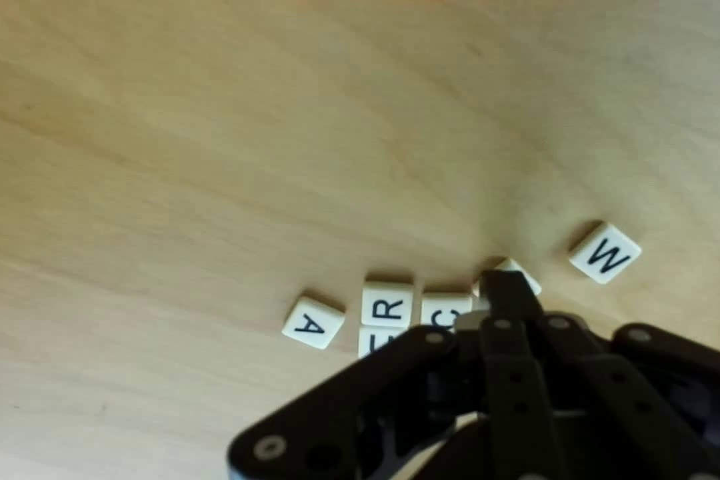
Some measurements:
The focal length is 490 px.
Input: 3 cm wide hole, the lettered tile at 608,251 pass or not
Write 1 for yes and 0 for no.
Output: 1
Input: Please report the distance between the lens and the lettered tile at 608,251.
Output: 16.9 cm.
